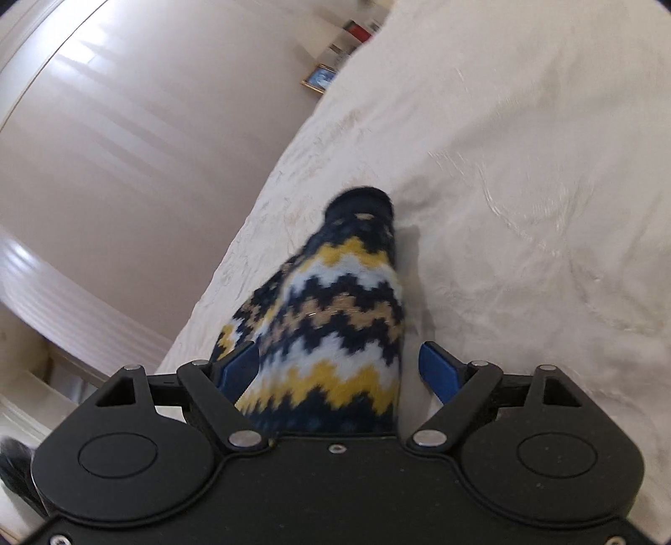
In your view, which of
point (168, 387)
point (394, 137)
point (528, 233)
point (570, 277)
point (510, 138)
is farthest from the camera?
point (394, 137)

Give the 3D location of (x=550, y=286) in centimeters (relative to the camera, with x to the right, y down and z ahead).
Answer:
(8.7, 0.3, 10.9)

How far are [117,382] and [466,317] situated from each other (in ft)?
0.476

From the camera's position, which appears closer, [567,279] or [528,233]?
[567,279]

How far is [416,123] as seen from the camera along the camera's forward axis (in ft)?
0.826

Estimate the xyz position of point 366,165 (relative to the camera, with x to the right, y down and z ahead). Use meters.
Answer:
(0.022, -0.109, 0.288)

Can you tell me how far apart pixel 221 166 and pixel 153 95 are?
1.473ft

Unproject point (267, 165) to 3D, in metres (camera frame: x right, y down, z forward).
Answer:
(-0.316, -0.467, 1.210)

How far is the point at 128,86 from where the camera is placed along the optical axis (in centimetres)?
85.8

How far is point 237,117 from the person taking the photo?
110.8 cm

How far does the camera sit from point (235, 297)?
450mm

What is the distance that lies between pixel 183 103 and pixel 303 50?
58.5 cm

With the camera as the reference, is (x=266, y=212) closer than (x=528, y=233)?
No

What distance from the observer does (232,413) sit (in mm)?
66

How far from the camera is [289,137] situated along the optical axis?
1222mm

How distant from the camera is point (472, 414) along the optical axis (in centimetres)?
6.5

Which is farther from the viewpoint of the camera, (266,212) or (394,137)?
(266,212)

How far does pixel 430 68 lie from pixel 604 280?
29.5cm

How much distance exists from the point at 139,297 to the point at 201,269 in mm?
293

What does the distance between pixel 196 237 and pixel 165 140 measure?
42.1cm

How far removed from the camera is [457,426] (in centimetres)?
6.1

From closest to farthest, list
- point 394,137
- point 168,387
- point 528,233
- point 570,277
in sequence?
point 168,387 < point 570,277 < point 528,233 < point 394,137

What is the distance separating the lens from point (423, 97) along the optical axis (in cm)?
25.9
